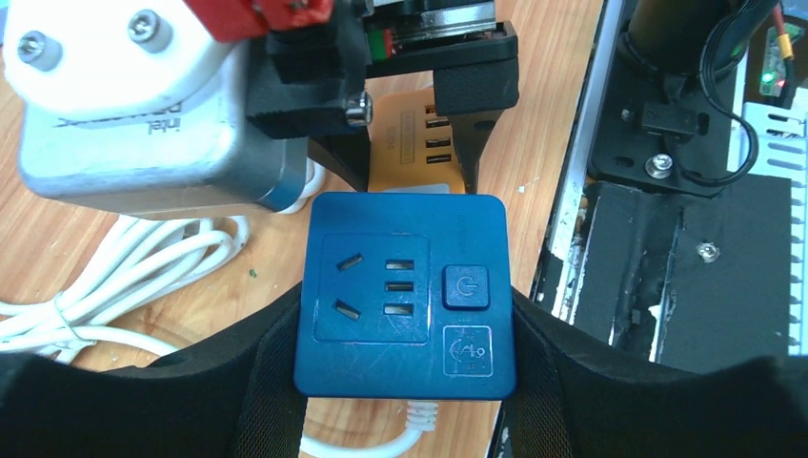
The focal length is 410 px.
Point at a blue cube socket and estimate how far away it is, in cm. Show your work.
Position in the image: (405, 329)
Edges: (302, 294), (511, 298)
Size in the image = √((511 - 302)² + (298 - 294)²) = 209 px
Actual size ≈ 5.8 cm
Distance = focal length × actual size / size in the image = 410 × 5.8 / 209 = 11.4 cm
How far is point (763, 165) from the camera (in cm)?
22.6
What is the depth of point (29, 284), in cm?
25.8
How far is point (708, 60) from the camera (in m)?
0.22
